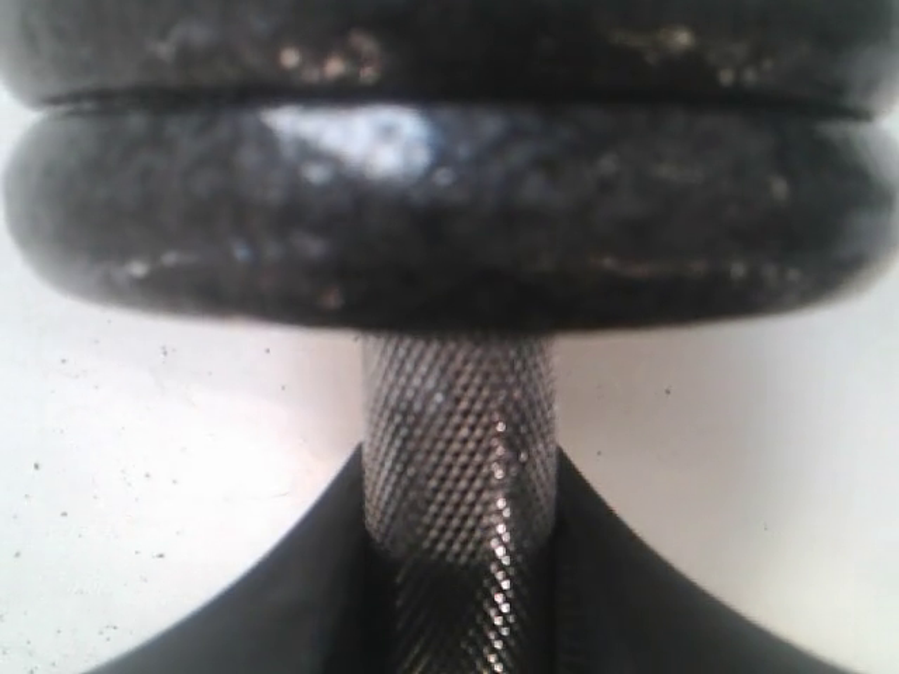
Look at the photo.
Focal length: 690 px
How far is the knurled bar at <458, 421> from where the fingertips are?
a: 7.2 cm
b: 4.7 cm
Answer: b
